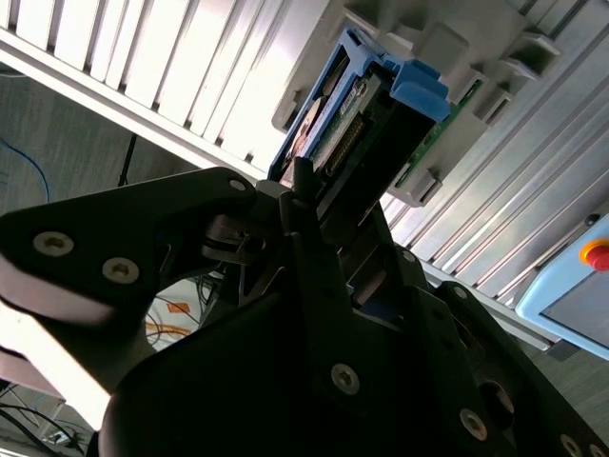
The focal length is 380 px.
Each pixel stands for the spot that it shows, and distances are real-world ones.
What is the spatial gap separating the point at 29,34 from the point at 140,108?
128 mm

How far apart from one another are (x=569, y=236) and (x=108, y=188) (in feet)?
4.750

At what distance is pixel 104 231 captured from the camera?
0.257 ft

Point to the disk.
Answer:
[357,114]

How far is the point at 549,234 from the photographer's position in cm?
47.6

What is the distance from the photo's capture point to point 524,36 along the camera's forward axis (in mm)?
345

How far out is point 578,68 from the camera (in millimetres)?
376

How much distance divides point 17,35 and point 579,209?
0.668 meters

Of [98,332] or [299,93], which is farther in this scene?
[299,93]

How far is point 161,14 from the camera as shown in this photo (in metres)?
0.376

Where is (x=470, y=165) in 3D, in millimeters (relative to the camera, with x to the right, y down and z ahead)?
(194, -71, 436)

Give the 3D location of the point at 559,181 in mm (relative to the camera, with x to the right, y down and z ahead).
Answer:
(301, -53, 439)

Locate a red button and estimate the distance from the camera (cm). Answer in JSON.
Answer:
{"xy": [599, 257], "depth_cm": 42.4}

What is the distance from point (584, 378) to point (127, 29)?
96.73 inches

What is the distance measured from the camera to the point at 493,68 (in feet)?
1.219

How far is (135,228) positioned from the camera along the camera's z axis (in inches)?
3.25

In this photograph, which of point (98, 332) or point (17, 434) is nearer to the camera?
point (98, 332)

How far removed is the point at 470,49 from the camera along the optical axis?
36.5 cm

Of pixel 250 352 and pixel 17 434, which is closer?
pixel 250 352
